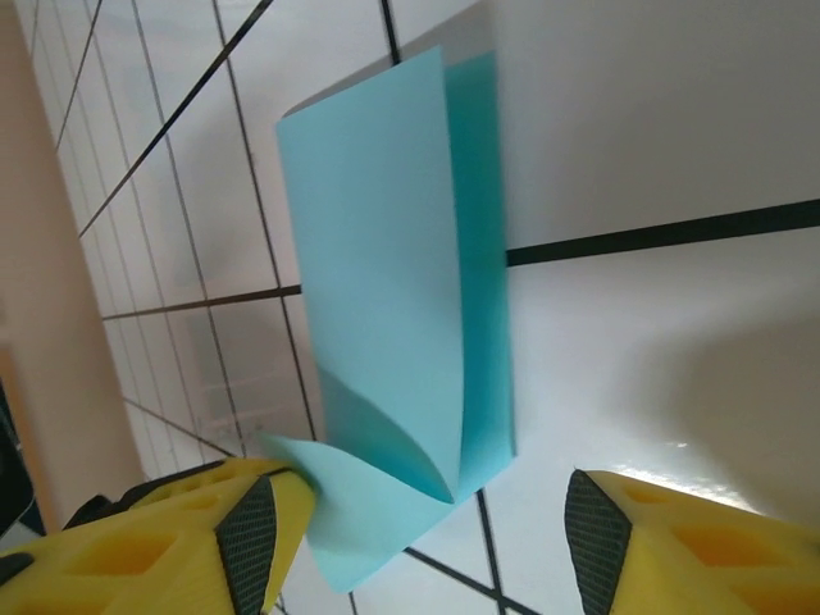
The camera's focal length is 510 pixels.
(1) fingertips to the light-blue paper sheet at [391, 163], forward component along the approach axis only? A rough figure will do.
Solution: Around 7 centimeters forward.
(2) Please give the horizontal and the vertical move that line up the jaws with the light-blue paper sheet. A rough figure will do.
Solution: 1 centimeter to the left and 5 centimeters up in the gripper's own frame.
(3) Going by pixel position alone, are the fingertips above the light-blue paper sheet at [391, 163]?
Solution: No.
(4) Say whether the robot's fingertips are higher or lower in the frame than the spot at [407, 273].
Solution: In the frame, the robot's fingertips appear lower than the spot at [407, 273].
